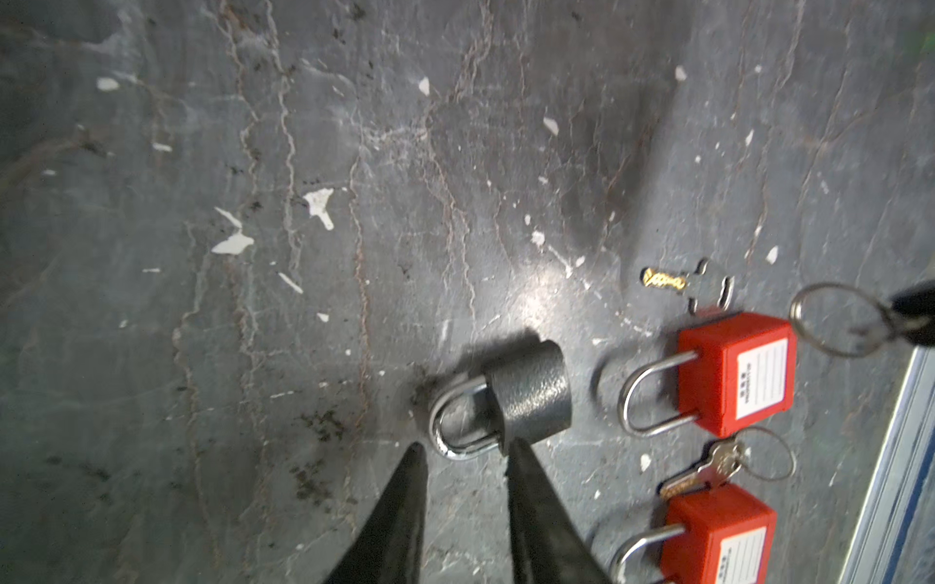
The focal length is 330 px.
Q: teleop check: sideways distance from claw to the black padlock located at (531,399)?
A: 2.3 cm to the right
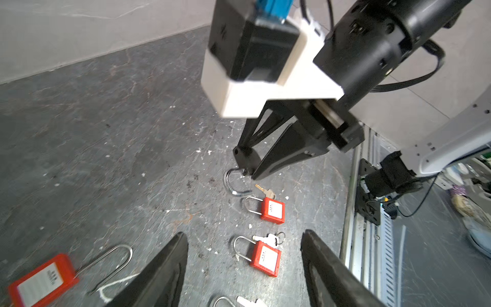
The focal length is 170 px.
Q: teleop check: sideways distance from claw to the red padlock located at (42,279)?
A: 23.2 cm to the left
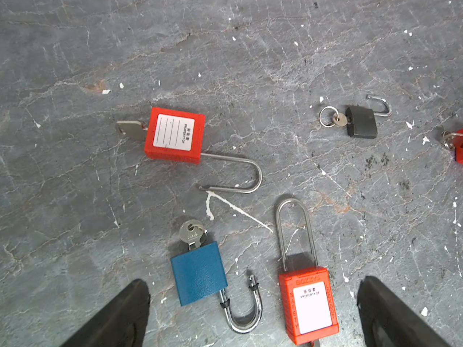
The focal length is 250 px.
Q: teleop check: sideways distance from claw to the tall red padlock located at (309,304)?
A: 4.5 cm to the right
